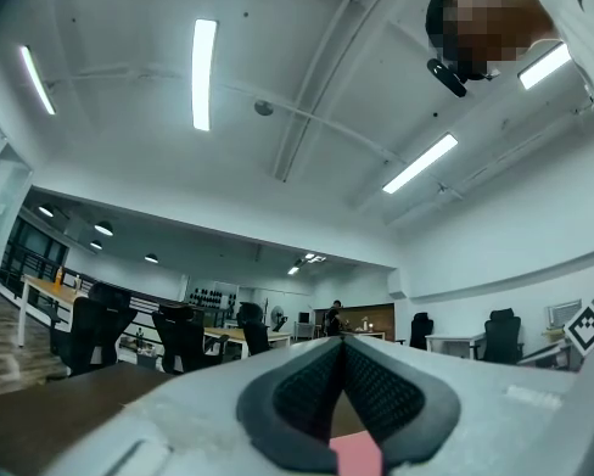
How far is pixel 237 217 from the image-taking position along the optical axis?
284.7cm

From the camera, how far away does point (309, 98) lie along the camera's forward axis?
77.77 inches

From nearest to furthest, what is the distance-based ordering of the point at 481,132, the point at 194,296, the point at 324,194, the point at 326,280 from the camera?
the point at 481,132, the point at 324,194, the point at 194,296, the point at 326,280

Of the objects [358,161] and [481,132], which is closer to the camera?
[481,132]

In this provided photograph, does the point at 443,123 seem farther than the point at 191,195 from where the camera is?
No

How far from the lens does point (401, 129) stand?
6.639 feet

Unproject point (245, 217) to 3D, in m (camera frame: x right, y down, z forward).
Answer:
(-0.811, -0.321, 2.879)

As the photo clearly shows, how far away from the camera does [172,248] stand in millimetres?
4522

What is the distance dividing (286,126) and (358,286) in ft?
14.25

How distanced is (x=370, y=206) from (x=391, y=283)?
1.70 metres

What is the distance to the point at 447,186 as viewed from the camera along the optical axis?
2.12m

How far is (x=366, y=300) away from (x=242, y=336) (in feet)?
11.44

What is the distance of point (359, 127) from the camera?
2.18 metres

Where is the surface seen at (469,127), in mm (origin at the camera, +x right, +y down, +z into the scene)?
(2100, -1477, 1484)

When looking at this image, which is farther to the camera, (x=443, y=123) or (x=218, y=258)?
(x=218, y=258)

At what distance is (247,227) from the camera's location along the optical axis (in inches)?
111.73

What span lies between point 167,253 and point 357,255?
4.66 metres

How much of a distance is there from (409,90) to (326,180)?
78.42 inches

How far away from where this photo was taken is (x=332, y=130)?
7.655ft

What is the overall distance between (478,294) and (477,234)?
3.061ft

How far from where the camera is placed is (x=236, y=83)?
1.93 metres

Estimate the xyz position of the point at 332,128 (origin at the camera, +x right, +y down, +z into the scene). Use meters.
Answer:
(0.445, -1.526, 2.291)

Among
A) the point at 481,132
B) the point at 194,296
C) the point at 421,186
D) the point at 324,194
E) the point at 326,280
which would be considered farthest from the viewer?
the point at 326,280
